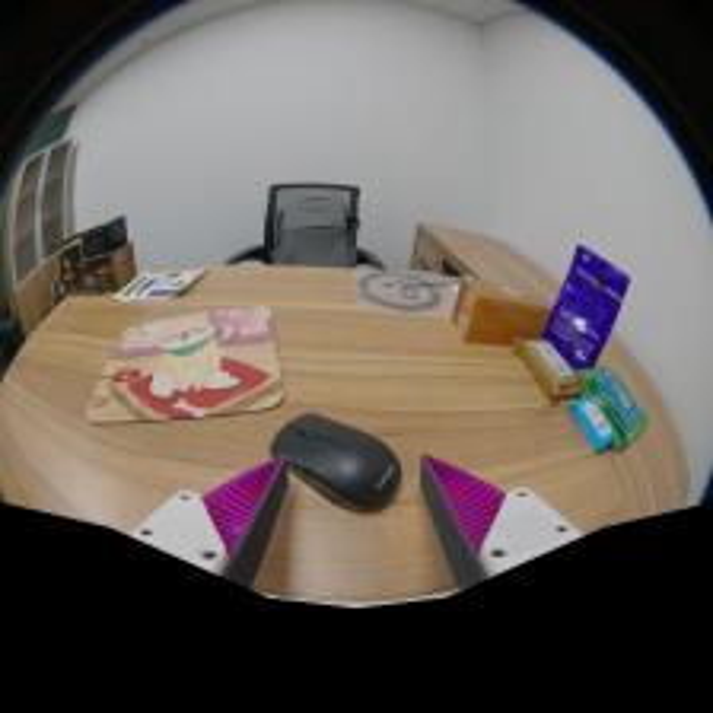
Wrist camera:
**What's the depth to the purple package at pixel 584,310? In centimeters, please. No need to be exact. Leave out the unit.**
34

**Please report the distance between the lens and the point at 284,386. In centimeters, please. No need to be exact. Leave out the unit.**
29

**the wooden table at pixel 415,377 further from lens than the point at 520,230
Return a boolean.**
False

**I need the actual distance from the wooden table at pixel 415,377 to the purple package at pixel 584,310, not the on-screen one. In centimeters, please. No need to be exact. Leave out the unit.**
32

**Estimate the true distance between the black computer mouse at pixel 335,459 and the cardboard box at pixel 494,288. In centimeters, please. No need to be exact. Leave out the unit.**
34

**i need the depth for the point at 424,386
In centimeters, please. No need to be exact. Leave out the unit.**
31

**camera to the office chair at pixel 316,224 distance pls
In centimeters, please. No need to be exact. Leave out the unit.**
104

**Checking: how far is the point at 393,338 from my camera right now? In centimeters, please. No need to be exact. Leave out the unit.**
38

